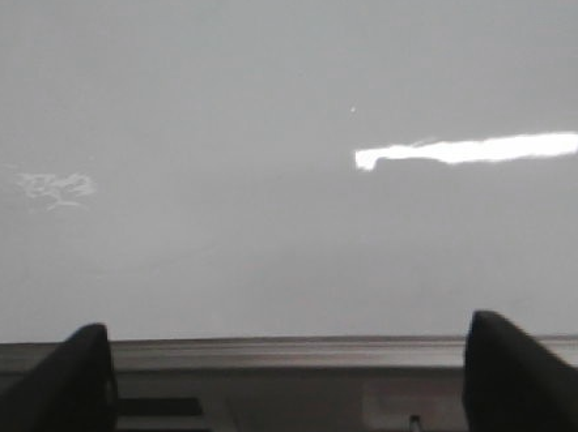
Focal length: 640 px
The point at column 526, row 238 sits 340 millimeters from the camera.
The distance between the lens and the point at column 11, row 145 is 393 millimeters.
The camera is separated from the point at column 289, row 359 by 367 millimeters.
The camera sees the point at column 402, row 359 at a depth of 356 millimeters.
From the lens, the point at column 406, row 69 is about 342 millimeters away.
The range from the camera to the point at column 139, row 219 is 382 millimeters.
